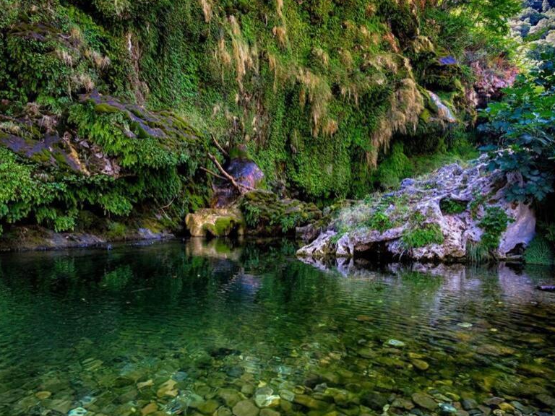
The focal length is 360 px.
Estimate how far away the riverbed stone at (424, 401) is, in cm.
209.4
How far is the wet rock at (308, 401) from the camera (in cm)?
211.5
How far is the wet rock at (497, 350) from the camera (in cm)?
279.5
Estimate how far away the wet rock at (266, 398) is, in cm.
216.0
